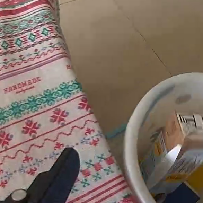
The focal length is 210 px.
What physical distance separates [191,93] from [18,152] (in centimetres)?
20.1

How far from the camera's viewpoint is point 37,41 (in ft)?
0.787

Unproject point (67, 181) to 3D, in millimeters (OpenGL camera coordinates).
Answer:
(-18, -38, -97)

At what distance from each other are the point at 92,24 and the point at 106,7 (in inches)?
4.39

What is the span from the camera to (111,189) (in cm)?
15.9

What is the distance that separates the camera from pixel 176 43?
660mm

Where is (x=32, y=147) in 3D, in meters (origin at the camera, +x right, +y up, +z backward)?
(-0.061, -0.039, -0.174)

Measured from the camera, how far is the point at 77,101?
199 mm

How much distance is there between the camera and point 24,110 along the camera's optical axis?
0.630ft

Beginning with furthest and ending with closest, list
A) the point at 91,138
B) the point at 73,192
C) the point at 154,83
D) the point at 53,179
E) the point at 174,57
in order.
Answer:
the point at 174,57 → the point at 154,83 → the point at 91,138 → the point at 73,192 → the point at 53,179

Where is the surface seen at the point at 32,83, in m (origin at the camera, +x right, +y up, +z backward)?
(-0.070, 0.017, -0.208)

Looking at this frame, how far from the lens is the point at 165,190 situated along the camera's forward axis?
272mm

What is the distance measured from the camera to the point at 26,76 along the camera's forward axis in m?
0.212

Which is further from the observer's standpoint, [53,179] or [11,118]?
[11,118]

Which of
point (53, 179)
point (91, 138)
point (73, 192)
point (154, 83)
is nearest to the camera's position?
point (53, 179)

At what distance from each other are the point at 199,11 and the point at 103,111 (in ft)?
1.947

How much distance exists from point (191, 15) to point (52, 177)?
0.840 meters

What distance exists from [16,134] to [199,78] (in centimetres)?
20.0

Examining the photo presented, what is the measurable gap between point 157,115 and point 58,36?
0.150 metres

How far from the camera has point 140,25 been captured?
70.0cm

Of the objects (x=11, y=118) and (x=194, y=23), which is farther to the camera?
(x=194, y=23)

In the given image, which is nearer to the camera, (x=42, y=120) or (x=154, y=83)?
(x=42, y=120)

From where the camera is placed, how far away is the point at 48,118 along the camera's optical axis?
0.189 meters
